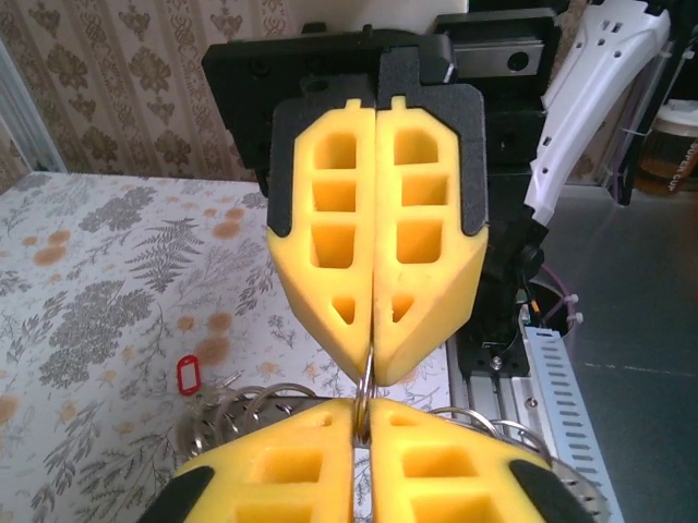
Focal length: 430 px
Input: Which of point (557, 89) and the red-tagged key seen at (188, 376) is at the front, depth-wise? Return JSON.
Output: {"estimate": "point (557, 89)"}
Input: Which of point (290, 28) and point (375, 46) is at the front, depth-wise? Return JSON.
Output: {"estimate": "point (375, 46)"}
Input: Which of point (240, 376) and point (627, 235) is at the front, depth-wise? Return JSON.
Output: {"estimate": "point (240, 376)"}
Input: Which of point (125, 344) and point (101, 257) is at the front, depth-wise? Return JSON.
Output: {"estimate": "point (125, 344)"}
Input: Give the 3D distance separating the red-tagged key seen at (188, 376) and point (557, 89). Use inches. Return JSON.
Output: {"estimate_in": 17.8}
